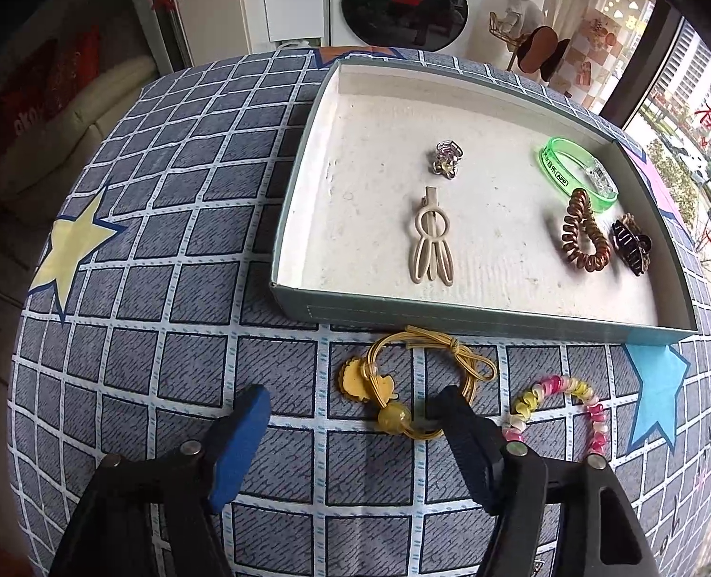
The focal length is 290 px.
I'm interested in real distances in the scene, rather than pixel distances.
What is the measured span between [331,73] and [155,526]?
30.7 centimetres

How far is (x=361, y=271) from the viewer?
141 millimetres

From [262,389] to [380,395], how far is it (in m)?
0.05

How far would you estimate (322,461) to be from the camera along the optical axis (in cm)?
10.7

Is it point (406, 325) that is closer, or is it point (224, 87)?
point (406, 325)

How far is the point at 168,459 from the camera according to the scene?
0.06 metres

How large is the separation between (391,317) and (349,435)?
2.09 inches

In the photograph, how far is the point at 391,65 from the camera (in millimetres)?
189

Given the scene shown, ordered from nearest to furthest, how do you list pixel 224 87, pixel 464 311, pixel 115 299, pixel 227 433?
pixel 227 433
pixel 464 311
pixel 115 299
pixel 224 87

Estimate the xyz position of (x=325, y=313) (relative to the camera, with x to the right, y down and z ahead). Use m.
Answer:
(-0.012, 0.010, 0.115)

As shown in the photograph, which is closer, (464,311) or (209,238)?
(464,311)

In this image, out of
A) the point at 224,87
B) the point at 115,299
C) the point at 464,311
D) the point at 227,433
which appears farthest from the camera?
the point at 224,87

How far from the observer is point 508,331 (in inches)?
4.76

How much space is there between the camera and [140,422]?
0.352 feet

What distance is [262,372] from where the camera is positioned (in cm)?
12.1

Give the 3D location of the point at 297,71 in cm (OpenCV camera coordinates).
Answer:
(-5.9, -22.8, 24.2)

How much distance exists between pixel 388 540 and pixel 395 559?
1.1 cm

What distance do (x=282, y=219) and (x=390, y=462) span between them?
11.0 centimetres

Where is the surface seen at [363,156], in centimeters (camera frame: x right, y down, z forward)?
(0.5, -8.6, 17.6)

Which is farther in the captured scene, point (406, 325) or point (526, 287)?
point (526, 287)

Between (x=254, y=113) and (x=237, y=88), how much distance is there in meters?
0.07

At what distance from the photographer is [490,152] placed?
18.6cm

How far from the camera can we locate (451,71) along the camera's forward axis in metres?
0.26
